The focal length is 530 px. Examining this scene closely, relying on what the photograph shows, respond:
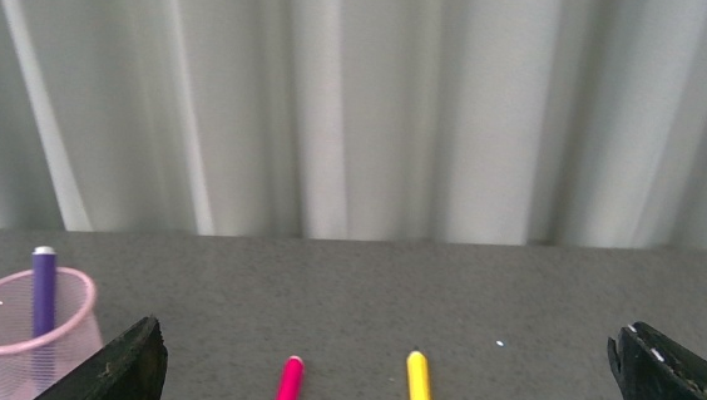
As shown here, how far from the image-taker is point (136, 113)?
2.027 ft

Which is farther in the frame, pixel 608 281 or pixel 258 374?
pixel 608 281

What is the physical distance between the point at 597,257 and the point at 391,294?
0.249 m

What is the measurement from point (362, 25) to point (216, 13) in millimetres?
142

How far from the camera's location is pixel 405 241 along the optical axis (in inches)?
25.27

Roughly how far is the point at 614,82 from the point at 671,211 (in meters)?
0.188

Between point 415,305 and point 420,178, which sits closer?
point 415,305

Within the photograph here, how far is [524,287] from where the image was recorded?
557 millimetres

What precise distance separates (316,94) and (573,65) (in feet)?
0.890

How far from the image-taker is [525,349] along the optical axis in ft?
1.543

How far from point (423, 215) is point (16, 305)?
0.440 meters

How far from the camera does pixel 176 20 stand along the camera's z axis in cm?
49.6

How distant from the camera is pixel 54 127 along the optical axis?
56.8 centimetres

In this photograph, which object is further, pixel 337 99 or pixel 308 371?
pixel 337 99

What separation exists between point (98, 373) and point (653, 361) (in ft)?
0.291

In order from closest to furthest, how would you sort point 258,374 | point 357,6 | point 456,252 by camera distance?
point 258,374
point 357,6
point 456,252

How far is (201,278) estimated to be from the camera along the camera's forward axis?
1.862ft

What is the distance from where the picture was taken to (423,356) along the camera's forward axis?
17.71 inches

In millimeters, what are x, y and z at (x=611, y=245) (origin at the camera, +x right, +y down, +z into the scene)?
(304, 53, 630)

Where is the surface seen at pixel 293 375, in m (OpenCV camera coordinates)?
(-0.049, 0.143, 0.428)

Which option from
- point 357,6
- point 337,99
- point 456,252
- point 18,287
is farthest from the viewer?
point 456,252

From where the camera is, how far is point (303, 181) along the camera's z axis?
61.9 cm

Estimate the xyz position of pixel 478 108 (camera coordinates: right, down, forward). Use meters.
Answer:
(0.130, -0.095, 0.561)
